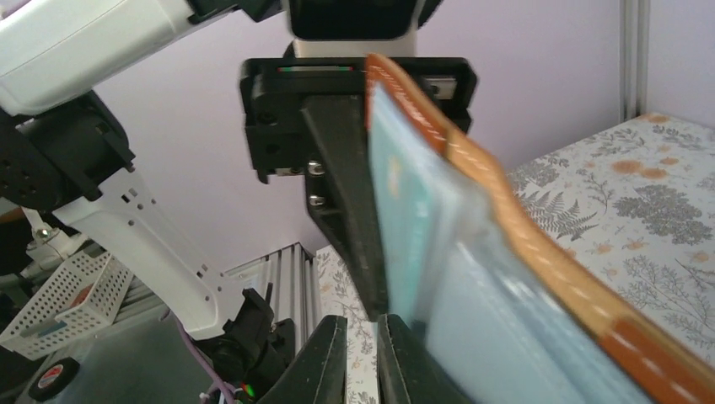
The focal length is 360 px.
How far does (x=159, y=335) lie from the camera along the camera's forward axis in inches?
27.05

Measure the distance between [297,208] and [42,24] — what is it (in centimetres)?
52.1

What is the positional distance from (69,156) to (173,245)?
0.118m

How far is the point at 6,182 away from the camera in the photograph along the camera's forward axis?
0.944 feet

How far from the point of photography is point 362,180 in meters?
0.124

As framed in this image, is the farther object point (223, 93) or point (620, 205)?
point (223, 93)

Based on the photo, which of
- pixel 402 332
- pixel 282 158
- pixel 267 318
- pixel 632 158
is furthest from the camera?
pixel 632 158

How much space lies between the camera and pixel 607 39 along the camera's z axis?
64.6cm

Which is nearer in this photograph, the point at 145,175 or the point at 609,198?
the point at 609,198

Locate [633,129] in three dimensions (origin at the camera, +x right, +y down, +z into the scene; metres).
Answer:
(0.508, -0.141, 0.662)

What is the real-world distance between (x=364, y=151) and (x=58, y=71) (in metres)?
0.250

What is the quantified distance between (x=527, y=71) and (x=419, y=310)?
0.686 m

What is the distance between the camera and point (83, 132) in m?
0.306

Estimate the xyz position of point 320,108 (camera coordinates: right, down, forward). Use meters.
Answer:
(-0.014, -0.035, 0.131)

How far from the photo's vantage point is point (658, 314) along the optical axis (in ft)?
1.277

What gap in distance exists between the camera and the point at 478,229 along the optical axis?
0.064 m

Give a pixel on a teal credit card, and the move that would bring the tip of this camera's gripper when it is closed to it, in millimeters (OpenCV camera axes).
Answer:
[396, 211], offset (8, -32, 5)

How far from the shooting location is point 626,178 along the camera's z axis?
56.8cm
